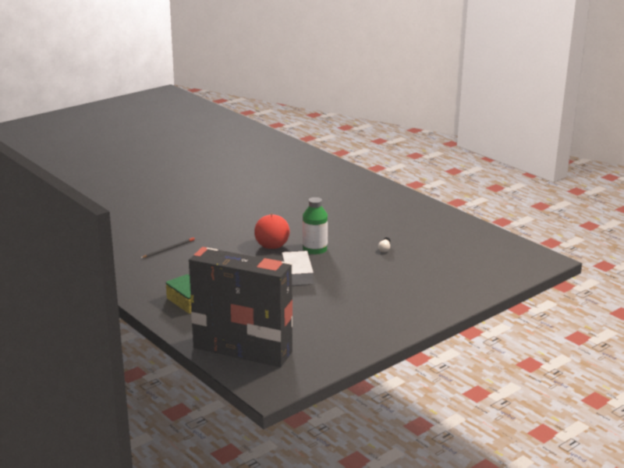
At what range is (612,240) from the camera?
147.52 inches

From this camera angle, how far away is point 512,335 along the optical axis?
10.299 ft

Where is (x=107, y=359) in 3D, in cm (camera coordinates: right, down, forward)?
(-30.4, 18.6, 148.9)

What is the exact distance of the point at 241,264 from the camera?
1855 millimetres

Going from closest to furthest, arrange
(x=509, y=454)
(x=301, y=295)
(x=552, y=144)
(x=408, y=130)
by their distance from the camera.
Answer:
(x=301, y=295) < (x=509, y=454) < (x=552, y=144) < (x=408, y=130)

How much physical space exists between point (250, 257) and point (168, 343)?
257 mm

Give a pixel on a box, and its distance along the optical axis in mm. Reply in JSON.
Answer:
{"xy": [242, 306], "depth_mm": 1870}

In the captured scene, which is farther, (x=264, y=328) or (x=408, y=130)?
(x=408, y=130)

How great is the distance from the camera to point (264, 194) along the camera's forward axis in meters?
2.623

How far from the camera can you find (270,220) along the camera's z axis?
7.569 ft

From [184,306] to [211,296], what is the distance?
0.680ft

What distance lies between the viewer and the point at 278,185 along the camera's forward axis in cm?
267.9

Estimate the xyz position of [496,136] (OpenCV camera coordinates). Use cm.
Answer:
(81.1, -42.7, 441.1)

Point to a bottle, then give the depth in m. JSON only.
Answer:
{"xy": [315, 228], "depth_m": 2.288}

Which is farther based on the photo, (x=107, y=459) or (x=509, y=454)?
(x=509, y=454)

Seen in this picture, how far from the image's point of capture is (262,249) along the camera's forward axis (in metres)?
2.340

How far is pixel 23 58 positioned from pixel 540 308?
182.5 cm

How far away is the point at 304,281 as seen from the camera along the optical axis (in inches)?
86.10

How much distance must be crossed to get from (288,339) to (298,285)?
292 mm
